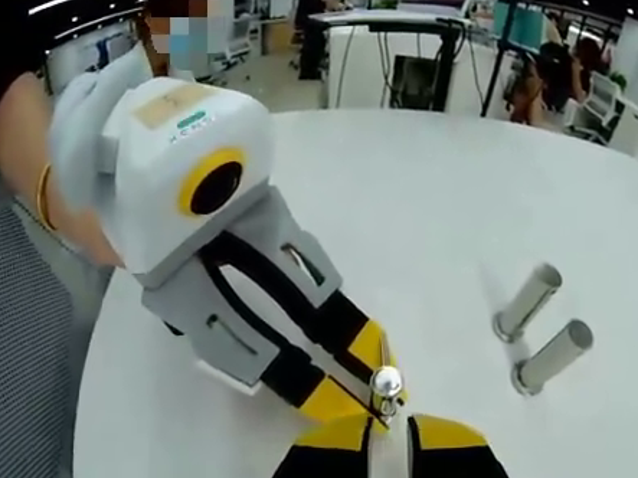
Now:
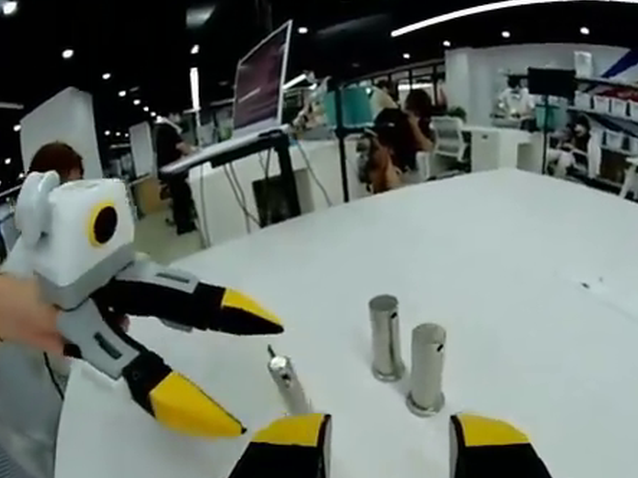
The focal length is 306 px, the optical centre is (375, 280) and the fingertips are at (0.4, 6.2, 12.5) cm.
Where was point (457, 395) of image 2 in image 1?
[558, 396]
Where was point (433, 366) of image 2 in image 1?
[559, 360]
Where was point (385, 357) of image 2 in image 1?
[516, 320]
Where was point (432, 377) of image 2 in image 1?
[550, 366]
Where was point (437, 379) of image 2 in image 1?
[553, 370]
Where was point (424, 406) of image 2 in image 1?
[525, 383]
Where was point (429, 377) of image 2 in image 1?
[548, 365]
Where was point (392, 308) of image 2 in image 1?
[555, 286]
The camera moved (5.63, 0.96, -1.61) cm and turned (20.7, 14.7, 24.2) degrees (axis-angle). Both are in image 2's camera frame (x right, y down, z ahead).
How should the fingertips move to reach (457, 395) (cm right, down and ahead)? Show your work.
Match in image 1: (558, 396)
Lens distortion: too large to triangulate
Depth by eye ≈ 20.2 cm
Right of the camera ≈ 5.8 cm
Down from the camera ≈ 8.2 cm
From the fingertips = (right, down, depth) - fingertips = (5.8, 8.2, 20.2) - (0.4, 6.2, 12.5) = (5.4, 2.0, 7.7) cm
If I closed now, would that point be between the fingertips? no
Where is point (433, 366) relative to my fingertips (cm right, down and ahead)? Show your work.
Match in image 1: (559, 360)
Lens distortion: too large to triangulate
Depth by eye ≈ 16.8 cm
Right of the camera ≈ 3.3 cm
Down from the camera ≈ 4.9 cm
From the fingertips = (right, down, depth) - fingertips = (3.3, 4.9, 16.8) - (0.4, 6.2, 12.5) = (2.9, -1.3, 4.3) cm
If I closed now, would that point be between the fingertips? no
